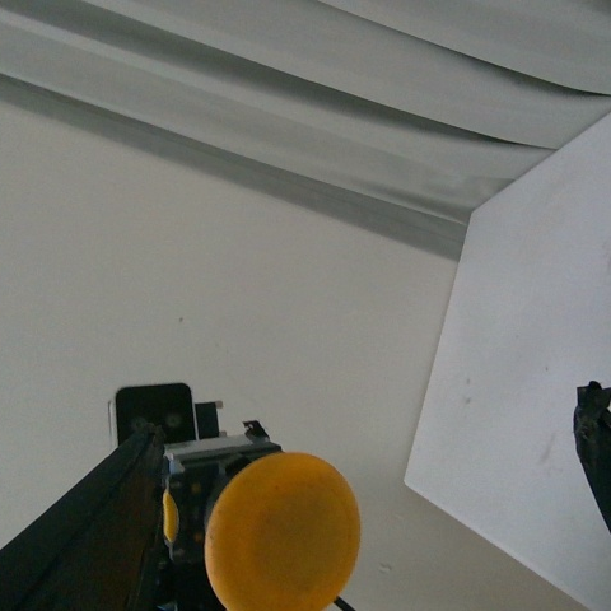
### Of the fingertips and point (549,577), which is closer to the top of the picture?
the fingertips

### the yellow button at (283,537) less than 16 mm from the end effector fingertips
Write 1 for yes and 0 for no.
0

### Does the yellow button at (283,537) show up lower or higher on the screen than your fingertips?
lower

